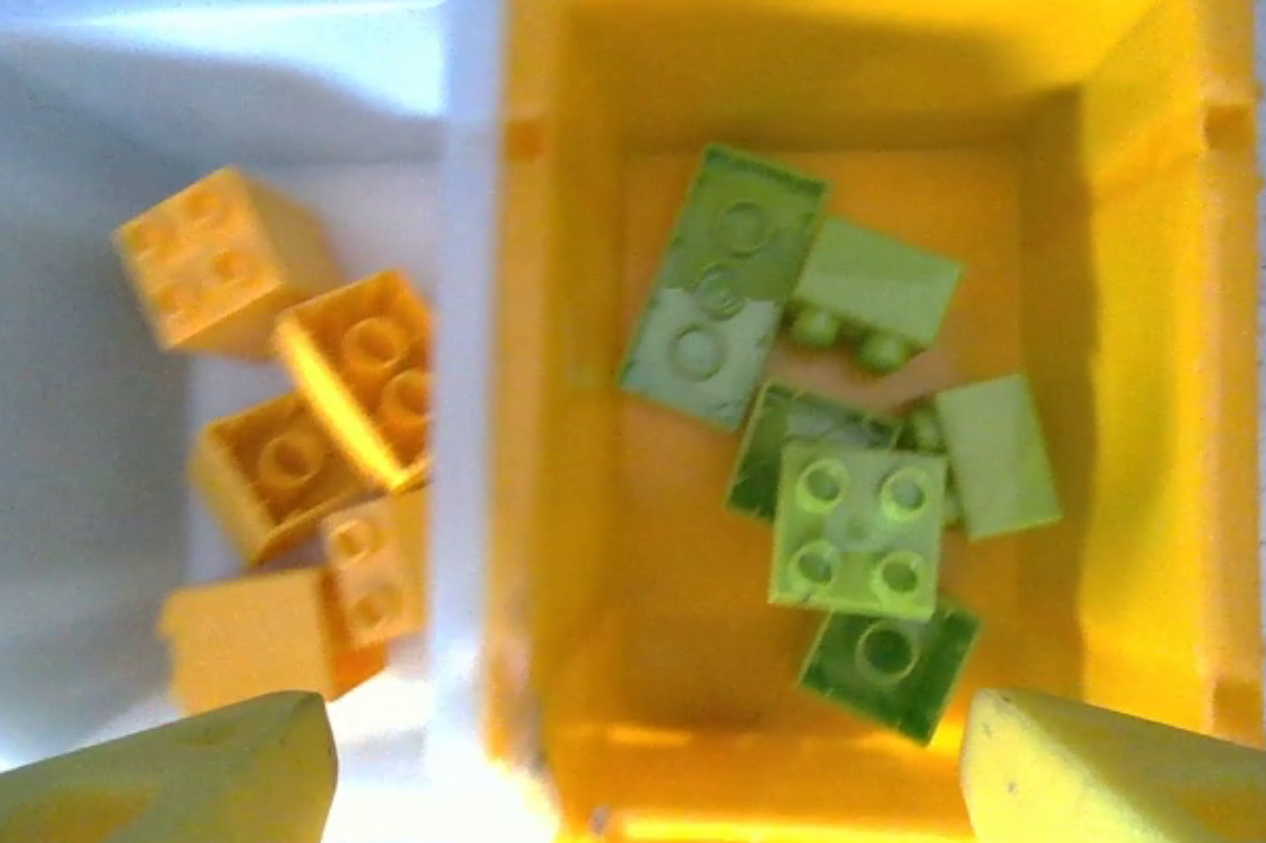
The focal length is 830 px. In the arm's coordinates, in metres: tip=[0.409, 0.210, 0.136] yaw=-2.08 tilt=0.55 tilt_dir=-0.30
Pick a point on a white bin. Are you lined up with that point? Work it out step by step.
White bin: pixel (37, 332)
Where the gripper would land: (702, 597)
Offset right in the image ≈ -0.134 m
Offset up in the image ≈ 0.060 m
Image right, in the arm's axes = (cos(yaw), sin(yaw)) = (cos(-2.08), sin(-2.08)) = (-0.487, -0.873)
Image up, in the arm's axes = (-sin(yaw), cos(yaw)) = (0.873, -0.487)
Move = offset right × image right + offset up × image up = -0.134 × (-0.487, -0.873) + 0.060 × (0.873, -0.487) = (0.118, 0.088) m
Goal = tip + move = (0.409, 0.210) + (0.118, 0.088) = (0.527, 0.298) m
Length of the move = √(0.118² + 0.088²) = 0.147 m
Lined up (within 0.02 m)? 0.147 ≥ 0.02, so no
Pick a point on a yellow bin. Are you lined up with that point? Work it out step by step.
Yellow bin: pixel (536, 438)
Where the gripper would land: (702, 597)
Offset right in the image ≈ -0.023 m
Offset up in the image ≈ 0.035 m
Image right, in the arm's axes = (cos(yaw), sin(yaw)) = (cos(-2.08), sin(-2.08)) = (-0.487, -0.873)
Image up, in the arm's axes = (-sin(yaw), cos(yaw)) = (0.873, -0.487)
Move = offset right × image right + offset up × image up = -0.023 × (-0.487, -0.873) + 0.035 × (0.873, -0.487) = (0.042, 0.003) m
Goal = tip + move = (0.409, 0.210) + (0.042, 0.003) = (0.451, 0.213) m
Length of the move = √(0.042² + 0.003²) = 0.042 m
Lined up (within 0.02 m)? 0.042 ≥ 0.02, so no
